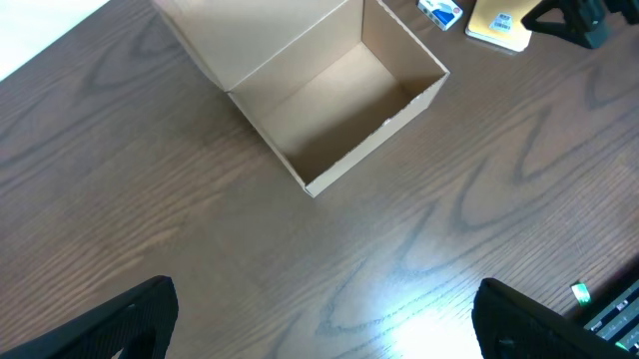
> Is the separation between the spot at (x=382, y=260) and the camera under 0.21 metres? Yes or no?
No.
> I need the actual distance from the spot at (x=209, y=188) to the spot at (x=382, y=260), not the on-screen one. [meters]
Estimated: 0.245 metres.
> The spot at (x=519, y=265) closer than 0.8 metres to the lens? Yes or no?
Yes.
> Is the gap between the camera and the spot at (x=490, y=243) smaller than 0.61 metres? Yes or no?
Yes.
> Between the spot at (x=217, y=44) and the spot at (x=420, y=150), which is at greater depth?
The spot at (x=420, y=150) is farther.
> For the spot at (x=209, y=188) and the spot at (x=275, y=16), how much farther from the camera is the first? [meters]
Just about 0.077 metres.
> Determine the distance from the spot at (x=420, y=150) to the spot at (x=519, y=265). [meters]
Estimated: 0.185 metres.
